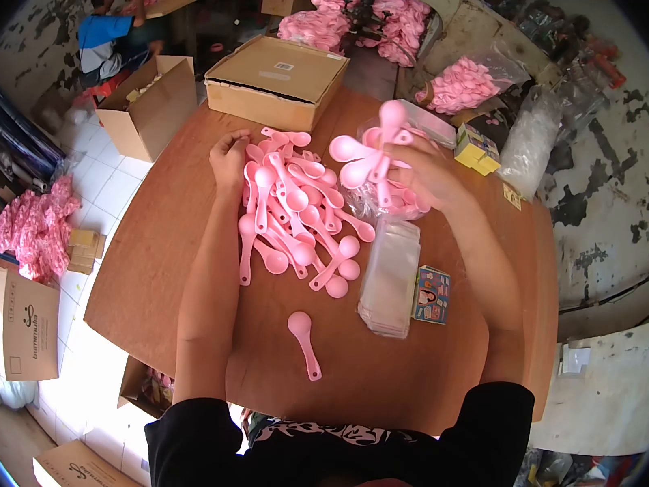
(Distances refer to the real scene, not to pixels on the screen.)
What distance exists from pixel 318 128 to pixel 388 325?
444 millimetres

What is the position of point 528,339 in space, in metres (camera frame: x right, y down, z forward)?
(0.569, 0.261, 0.486)

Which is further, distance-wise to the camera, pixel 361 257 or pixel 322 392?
pixel 361 257

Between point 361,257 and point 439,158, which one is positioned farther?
point 361,257

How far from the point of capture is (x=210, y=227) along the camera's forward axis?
13.47 inches

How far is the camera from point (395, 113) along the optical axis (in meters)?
0.281

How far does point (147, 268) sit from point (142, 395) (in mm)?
873

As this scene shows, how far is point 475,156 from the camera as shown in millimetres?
581

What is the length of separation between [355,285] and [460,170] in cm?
46.5

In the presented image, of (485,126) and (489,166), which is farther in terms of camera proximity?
(485,126)

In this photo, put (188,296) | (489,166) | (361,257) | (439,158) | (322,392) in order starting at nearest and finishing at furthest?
(439,158)
(188,296)
(322,392)
(361,257)
(489,166)

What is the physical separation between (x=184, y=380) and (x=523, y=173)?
0.936 meters

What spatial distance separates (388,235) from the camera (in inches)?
17.62

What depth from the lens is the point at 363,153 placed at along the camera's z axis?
0.319m

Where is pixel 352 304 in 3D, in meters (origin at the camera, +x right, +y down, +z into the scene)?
(0.047, 0.102, 0.410)

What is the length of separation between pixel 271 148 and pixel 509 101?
100.8cm

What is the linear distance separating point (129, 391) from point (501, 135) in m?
1.919

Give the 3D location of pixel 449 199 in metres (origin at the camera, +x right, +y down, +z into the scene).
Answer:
(0.156, -0.056, 0.282)

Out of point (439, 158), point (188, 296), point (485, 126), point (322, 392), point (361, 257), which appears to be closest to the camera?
point (439, 158)

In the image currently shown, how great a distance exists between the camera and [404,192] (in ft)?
1.579

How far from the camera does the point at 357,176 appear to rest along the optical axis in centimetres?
32.7

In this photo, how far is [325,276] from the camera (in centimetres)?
40.6

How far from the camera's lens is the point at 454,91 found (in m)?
0.572
